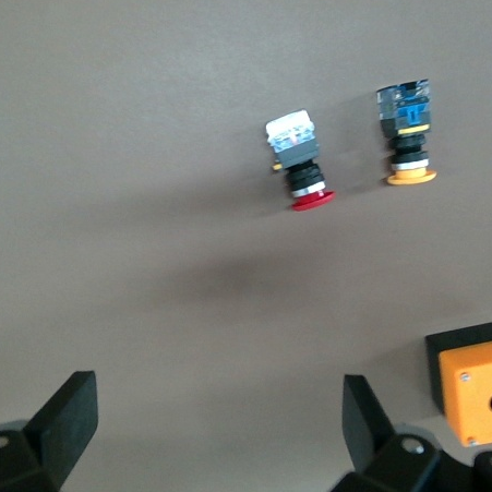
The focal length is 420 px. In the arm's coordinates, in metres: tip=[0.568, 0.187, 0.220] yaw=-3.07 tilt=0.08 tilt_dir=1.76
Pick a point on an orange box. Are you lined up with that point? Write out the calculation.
Orange box: at (489, 388)
Where the gripper would land: (234, 249)
Error right in the picture ≈ 0.215 m
Error up in the picture ≈ -0.112 m
Picture right, in the arm's axes = (cos(yaw), sin(yaw)) = (cos(-3.07), sin(-3.07)) = (-0.997, -0.072)
Picture up, in the arm's axes = (-sin(yaw), cos(yaw)) = (0.072, -0.997)
Move = error right × picture right + error up × picture up = 0.215 × (-0.997, -0.072) + (-0.112) × (0.072, -0.997) = (-0.222, 0.096) m
Goal = tip + move = (0.568, 0.187) + (-0.222, 0.096) = (0.346, 0.283) m
Length of the move = √((-0.222)² + 0.096²) = 0.242 m
Lined up (within 0.02 m)? 0.242 ≥ 0.02, so no
